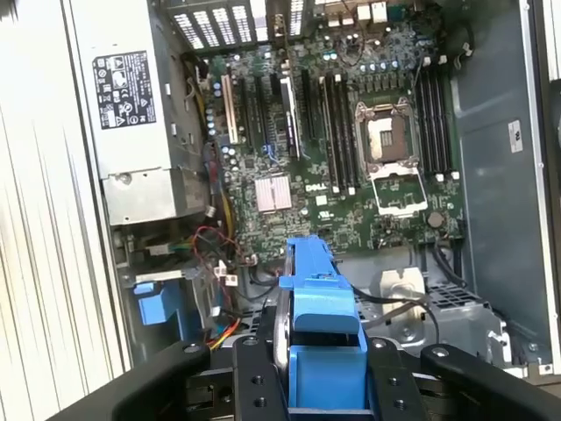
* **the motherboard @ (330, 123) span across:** 30.9 centimeters
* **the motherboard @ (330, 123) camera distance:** 45.3 centimeters
